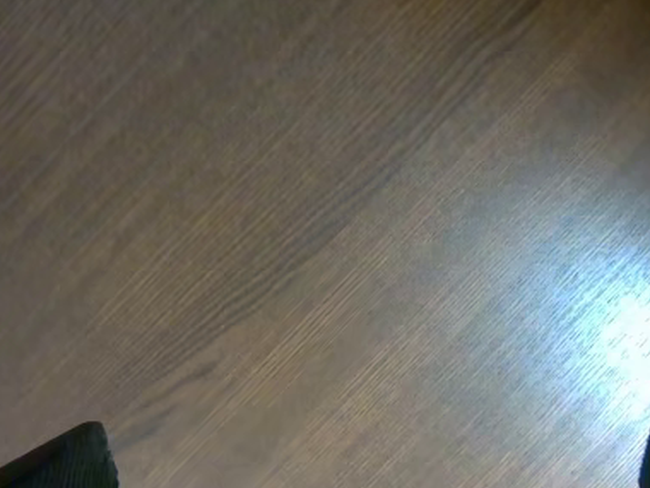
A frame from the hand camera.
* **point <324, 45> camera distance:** 33 centimetres.
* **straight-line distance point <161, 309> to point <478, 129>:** 22 centimetres.
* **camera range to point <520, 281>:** 34 centimetres.
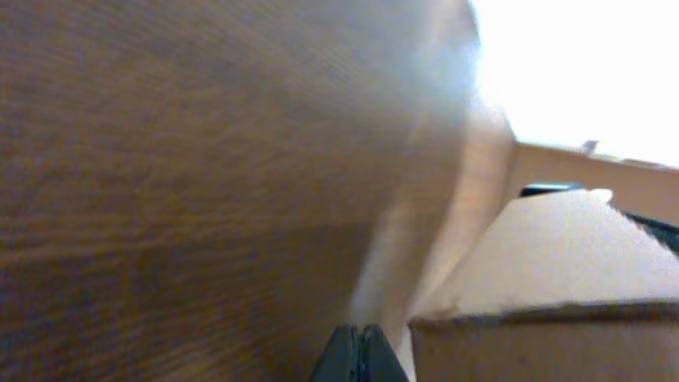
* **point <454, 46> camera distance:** 27 centimetres.
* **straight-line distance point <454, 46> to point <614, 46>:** 14 centimetres.
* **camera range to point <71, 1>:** 7 centimetres.
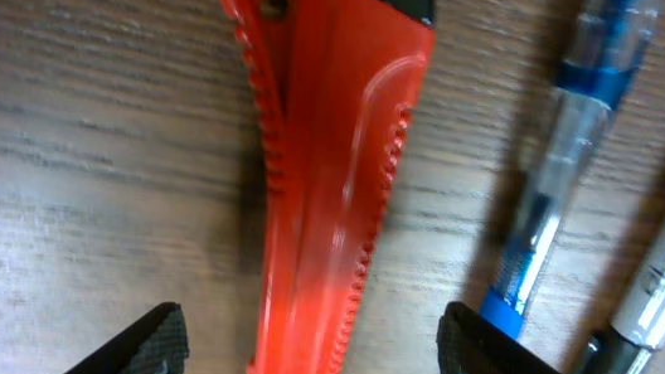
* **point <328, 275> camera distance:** 9 centimetres.
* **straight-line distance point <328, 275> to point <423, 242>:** 3 centimetres.
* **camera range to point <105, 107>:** 8 centimetres.
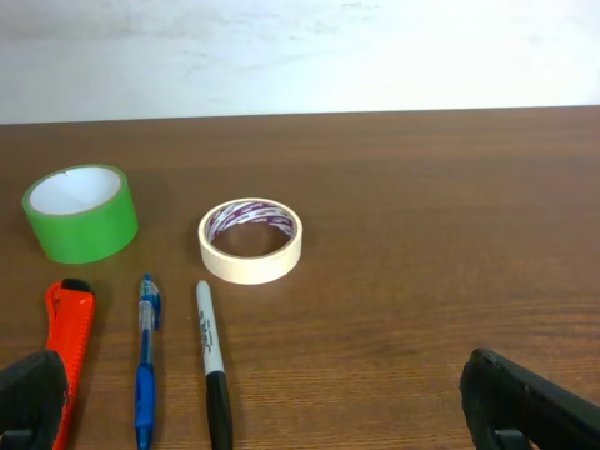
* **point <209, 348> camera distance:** 27 centimetres.
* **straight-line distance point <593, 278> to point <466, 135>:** 27 centimetres.
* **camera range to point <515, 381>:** 8 centimetres.
